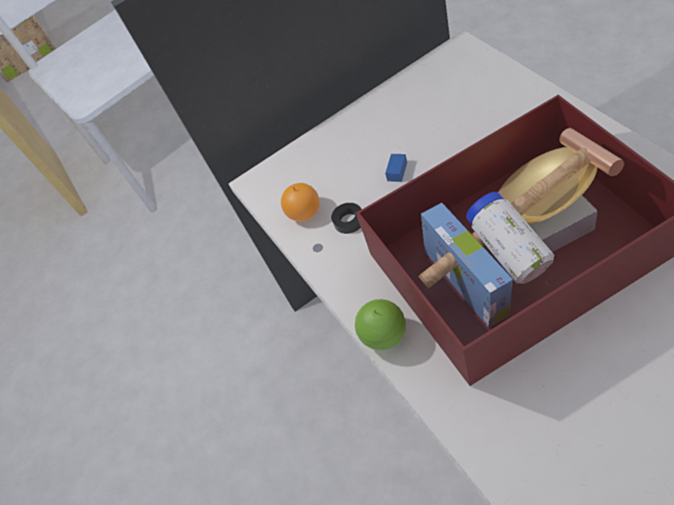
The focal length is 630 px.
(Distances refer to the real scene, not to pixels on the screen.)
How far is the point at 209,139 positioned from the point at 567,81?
1.349 m

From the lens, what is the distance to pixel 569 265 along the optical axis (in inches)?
39.82

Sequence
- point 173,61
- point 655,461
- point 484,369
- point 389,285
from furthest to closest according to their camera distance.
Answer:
point 173,61 → point 389,285 → point 484,369 → point 655,461

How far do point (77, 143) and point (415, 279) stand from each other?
196.3 cm

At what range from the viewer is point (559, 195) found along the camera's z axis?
1001mm

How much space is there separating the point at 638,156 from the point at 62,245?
1919 mm

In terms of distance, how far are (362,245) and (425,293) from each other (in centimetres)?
15.7

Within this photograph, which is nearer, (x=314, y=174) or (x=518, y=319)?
(x=518, y=319)

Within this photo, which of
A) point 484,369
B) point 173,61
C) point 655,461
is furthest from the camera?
point 173,61

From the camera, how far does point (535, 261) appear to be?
893mm

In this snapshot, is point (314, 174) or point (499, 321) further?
point (314, 174)

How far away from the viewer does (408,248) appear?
1.105 metres

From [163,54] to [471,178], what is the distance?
0.591 m

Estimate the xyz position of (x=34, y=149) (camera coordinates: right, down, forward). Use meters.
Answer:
(-0.998, -0.341, 2.096)

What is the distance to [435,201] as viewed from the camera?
1.100m

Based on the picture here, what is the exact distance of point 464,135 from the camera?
123.0 cm

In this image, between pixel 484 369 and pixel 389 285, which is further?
pixel 389 285

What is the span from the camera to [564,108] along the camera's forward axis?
1066 mm

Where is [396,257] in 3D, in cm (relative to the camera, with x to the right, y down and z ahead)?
(10.3, 0.9, 110.0)

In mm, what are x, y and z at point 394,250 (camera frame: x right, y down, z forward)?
(101, -4, 1110)

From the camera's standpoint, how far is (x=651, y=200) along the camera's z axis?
98.5cm

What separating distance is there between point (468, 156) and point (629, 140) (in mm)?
312

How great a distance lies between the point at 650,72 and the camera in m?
2.042
